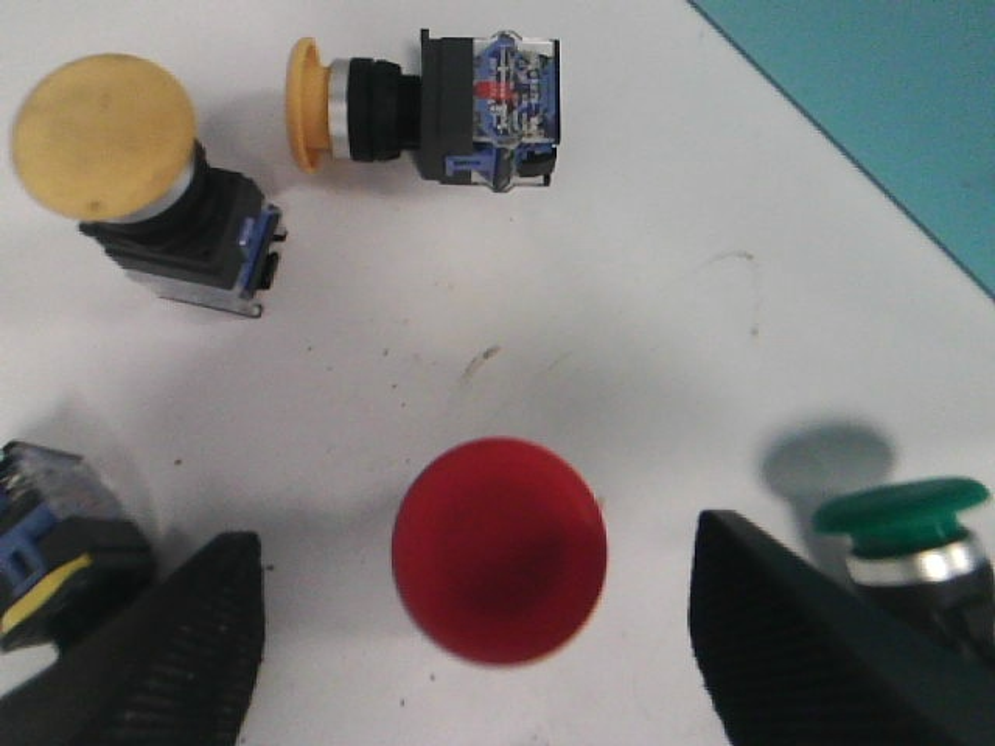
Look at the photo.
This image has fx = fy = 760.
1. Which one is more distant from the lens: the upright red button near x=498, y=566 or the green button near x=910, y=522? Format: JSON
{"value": "green button"}
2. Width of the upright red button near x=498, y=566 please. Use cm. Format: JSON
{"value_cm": 3.8}
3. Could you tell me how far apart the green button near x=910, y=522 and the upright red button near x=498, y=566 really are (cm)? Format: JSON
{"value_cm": 9.9}
